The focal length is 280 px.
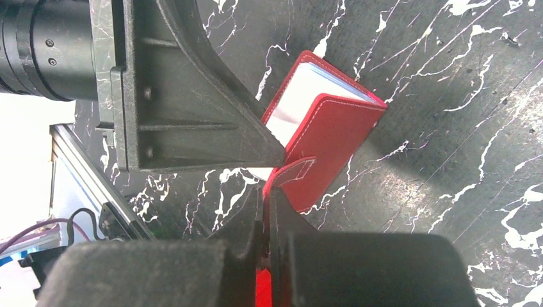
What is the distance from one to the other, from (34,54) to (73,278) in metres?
0.162

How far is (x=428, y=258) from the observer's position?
0.105ft

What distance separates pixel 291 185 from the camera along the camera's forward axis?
19.0 cm

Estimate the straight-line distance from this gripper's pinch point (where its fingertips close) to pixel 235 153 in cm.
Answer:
2.9

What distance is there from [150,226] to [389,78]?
39.0 centimetres

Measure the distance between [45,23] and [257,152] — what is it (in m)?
0.125

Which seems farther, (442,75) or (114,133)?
(442,75)

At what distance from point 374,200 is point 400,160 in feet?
0.128

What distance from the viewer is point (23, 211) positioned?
634 millimetres

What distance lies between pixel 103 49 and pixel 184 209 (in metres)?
0.276

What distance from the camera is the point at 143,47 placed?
0.123 meters

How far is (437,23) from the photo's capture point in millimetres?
179

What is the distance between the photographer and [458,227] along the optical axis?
19.3cm

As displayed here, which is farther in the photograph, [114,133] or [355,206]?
[355,206]

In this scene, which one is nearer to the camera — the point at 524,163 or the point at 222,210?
the point at 524,163

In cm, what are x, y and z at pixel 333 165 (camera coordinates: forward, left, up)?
(21.9, -4.9, -0.8)

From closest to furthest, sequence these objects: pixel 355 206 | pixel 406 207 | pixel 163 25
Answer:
pixel 163 25 → pixel 406 207 → pixel 355 206

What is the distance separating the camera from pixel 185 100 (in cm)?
14.0

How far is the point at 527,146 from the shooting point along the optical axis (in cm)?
16.5

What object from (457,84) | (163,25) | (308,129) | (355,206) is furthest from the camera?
(355,206)

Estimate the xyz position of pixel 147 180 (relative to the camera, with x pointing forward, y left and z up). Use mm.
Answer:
(407, 183, -35)

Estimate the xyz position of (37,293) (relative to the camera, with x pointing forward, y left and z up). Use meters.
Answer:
(0.337, 0.288, -0.168)

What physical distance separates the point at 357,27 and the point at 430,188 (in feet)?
0.427

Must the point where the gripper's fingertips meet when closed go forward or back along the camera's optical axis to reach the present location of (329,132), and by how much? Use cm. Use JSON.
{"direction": "forward", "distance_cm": 2.7}

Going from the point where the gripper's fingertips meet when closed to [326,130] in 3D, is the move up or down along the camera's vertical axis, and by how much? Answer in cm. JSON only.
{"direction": "up", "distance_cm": 3.5}

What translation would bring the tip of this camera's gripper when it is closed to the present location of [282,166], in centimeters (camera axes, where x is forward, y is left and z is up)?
(1.7, -0.8, 1.3)

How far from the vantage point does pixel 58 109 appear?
21.54 inches
